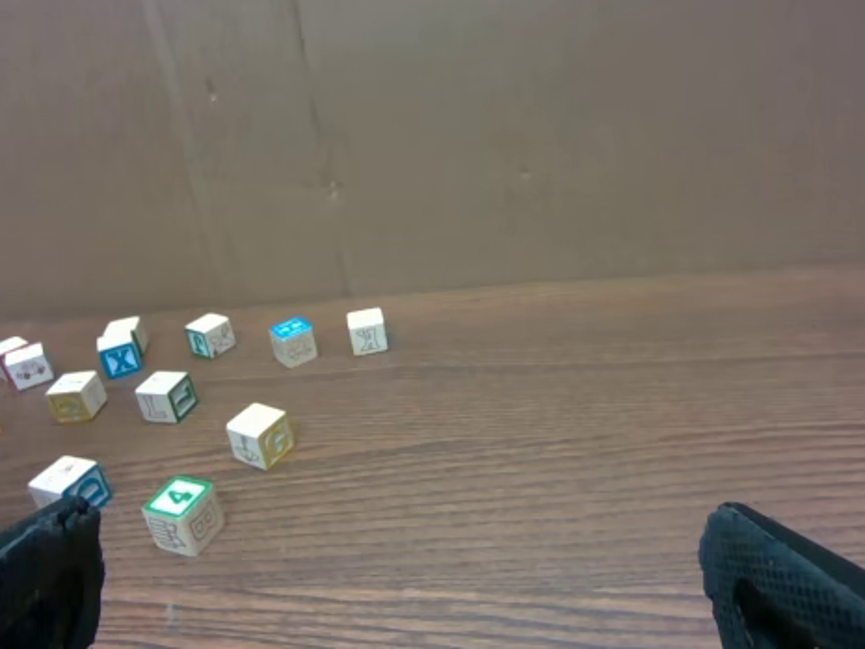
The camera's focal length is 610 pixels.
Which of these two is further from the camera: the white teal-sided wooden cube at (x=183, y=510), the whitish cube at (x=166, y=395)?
the whitish cube

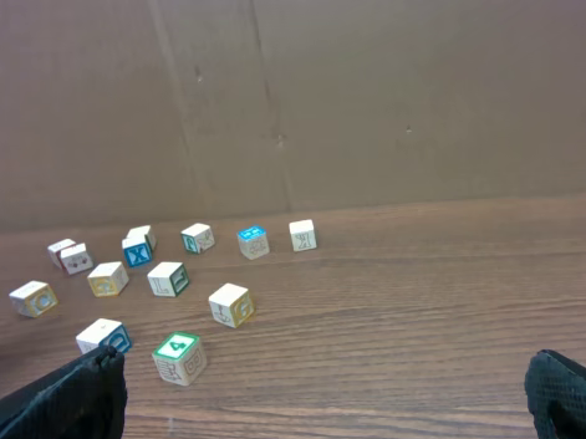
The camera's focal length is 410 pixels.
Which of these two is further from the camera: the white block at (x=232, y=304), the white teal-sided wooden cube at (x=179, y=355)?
the white block

